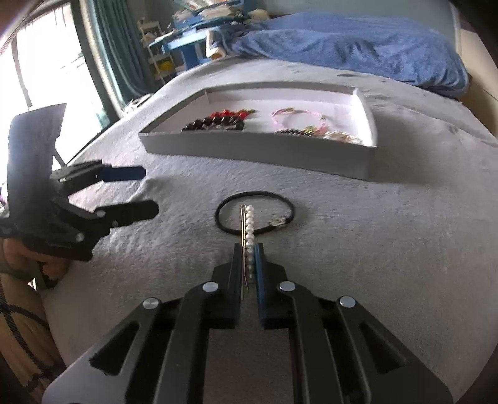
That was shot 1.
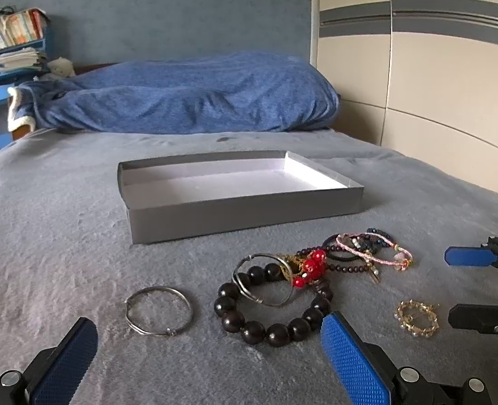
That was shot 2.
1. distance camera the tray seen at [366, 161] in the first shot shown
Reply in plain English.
From where the picture was taken, the tray seen at [366, 161] in the first shot shown is about 5.4 inches away.
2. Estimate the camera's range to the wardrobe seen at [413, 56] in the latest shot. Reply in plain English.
The depth of the wardrobe seen at [413, 56] in the latest shot is 48.7 inches.
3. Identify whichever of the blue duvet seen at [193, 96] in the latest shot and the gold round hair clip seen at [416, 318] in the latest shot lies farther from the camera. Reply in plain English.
Of the pair the blue duvet seen at [193, 96] in the latest shot and the gold round hair clip seen at [416, 318] in the latest shot, the one farther out is the blue duvet.
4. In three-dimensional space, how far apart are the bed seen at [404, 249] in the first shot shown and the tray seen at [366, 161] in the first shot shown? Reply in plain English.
The real-world distance between the bed seen at [404, 249] in the first shot shown and the tray seen at [366, 161] in the first shot shown is approximately 3.1 inches.
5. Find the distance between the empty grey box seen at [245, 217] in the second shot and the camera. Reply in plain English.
The empty grey box seen at [245, 217] in the second shot sits 11.0 inches from the camera.
